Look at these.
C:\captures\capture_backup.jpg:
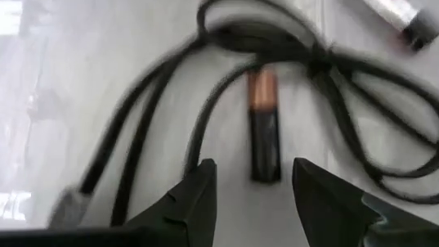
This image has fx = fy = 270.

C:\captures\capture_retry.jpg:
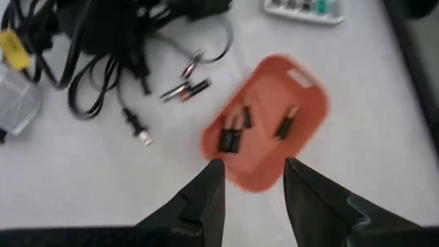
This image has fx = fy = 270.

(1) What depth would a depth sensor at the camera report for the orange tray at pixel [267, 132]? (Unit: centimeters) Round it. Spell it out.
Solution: thirty-seven centimetres
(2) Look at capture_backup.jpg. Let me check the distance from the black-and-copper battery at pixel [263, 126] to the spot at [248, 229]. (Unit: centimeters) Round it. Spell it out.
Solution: five centimetres
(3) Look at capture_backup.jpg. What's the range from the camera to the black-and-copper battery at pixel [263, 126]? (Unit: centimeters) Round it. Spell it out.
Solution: twelve centimetres
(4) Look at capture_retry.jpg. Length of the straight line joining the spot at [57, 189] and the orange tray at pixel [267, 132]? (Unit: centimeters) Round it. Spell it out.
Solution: twenty-eight centimetres
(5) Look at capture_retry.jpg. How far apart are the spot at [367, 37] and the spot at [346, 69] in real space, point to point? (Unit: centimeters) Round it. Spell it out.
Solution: six centimetres
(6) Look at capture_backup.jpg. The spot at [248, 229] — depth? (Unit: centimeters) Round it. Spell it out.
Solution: twelve centimetres
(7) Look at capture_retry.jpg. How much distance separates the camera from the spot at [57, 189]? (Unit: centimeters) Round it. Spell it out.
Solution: thirty-four centimetres
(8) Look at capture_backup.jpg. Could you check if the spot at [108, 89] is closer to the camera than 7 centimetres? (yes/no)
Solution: no
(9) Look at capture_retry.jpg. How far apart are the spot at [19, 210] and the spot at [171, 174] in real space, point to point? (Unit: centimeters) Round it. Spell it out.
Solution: nineteen centimetres
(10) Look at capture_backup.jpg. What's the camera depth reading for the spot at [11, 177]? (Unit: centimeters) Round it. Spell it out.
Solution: thirteen centimetres
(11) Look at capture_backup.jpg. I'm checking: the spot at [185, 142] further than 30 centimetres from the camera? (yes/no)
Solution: no
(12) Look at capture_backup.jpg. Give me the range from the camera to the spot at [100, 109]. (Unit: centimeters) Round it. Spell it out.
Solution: thirteen centimetres
